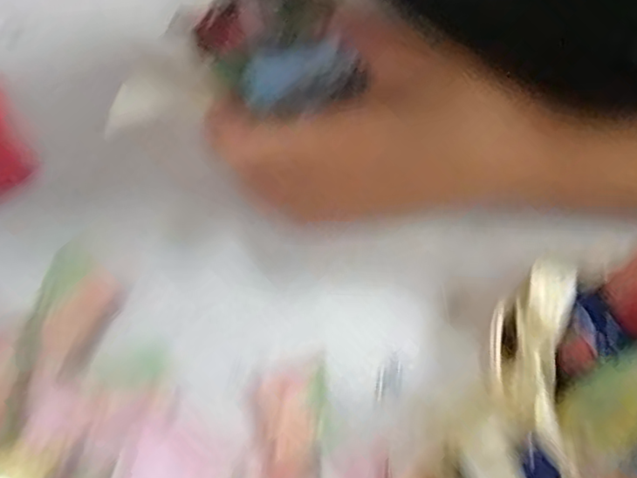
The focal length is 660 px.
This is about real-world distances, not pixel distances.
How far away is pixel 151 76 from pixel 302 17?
7.1 cm

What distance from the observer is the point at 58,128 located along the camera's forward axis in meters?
0.352

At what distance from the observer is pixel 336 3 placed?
284 mm

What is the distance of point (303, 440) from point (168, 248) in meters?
0.113

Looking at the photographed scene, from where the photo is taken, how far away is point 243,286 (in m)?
0.322

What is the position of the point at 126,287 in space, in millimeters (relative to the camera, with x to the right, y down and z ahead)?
(-93, 23, 325)

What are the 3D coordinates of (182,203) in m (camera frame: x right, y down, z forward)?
(-0.068, -0.018, 0.331)

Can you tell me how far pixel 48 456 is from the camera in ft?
0.980

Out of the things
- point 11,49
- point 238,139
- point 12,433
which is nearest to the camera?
point 238,139

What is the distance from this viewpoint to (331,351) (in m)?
0.312

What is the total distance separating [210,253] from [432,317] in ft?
0.368

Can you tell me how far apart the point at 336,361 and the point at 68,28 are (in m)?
0.240

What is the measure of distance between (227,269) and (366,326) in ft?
0.240

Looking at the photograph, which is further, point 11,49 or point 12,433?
point 11,49

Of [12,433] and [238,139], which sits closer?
[238,139]

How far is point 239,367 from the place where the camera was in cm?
31.4

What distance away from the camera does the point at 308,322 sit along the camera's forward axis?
31.6 cm

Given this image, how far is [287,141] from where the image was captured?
0.260m

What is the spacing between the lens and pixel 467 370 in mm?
301

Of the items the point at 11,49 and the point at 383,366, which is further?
the point at 11,49

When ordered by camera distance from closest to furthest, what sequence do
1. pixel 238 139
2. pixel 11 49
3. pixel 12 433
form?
pixel 238 139 → pixel 12 433 → pixel 11 49

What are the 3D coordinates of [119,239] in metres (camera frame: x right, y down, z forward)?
(-0.099, 0.000, 0.332)

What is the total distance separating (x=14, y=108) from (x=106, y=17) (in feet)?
0.235
